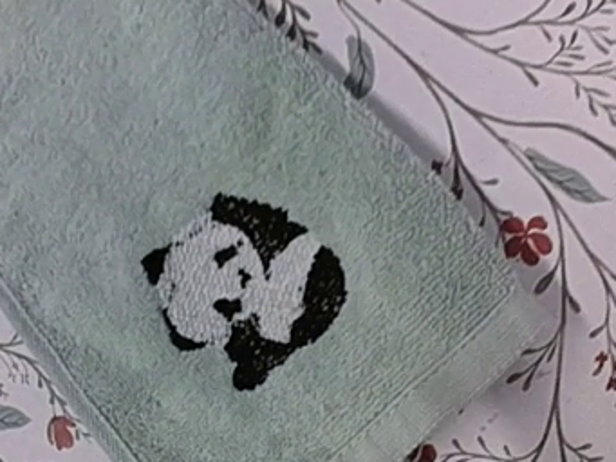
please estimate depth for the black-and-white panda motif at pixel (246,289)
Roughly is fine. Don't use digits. nineteen centimetres
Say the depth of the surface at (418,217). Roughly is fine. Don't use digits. eighteen centimetres
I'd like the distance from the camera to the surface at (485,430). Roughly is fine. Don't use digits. seventeen centimetres
